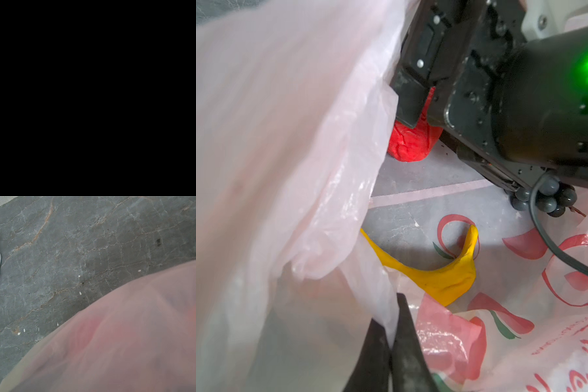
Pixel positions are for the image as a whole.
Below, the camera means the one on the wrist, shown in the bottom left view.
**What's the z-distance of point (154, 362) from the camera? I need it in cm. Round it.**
Roughly 10 cm.

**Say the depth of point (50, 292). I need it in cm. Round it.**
19 cm, roughly.

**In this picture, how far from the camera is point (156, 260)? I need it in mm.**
It's roughly 125 mm from the lens.

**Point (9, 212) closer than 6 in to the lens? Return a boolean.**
false

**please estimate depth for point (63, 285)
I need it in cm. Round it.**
About 18 cm from the camera.

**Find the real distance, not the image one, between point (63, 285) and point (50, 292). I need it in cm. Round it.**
Estimated: 3 cm.

